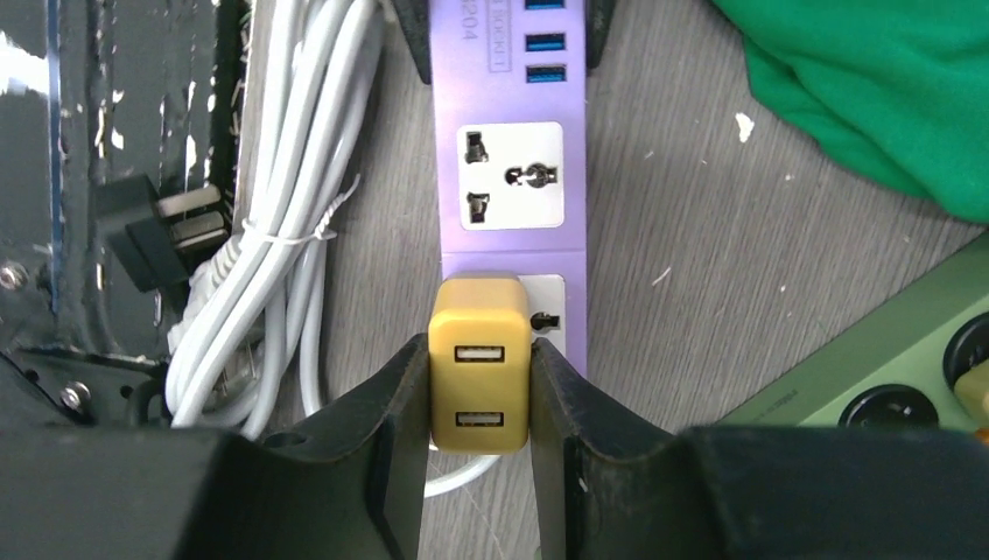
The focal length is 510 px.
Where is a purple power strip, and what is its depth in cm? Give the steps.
Pixel: (485, 93)
Opposite edges: (439, 189), (586, 186)
Size in pixels = sqrt((586 - 439)^2 + (189 - 186)^2) = 147 px
Real size ≈ 4.8 cm
Depth = focal length * real size / size in pixels = 510 * 4.8 / 147 = 16.7 cm
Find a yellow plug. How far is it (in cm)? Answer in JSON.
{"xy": [478, 326], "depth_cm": 12.5}
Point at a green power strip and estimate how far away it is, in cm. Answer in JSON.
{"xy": [867, 382], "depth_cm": 18.3}
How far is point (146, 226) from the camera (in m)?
0.167
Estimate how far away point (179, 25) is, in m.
0.187
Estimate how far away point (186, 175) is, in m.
0.200
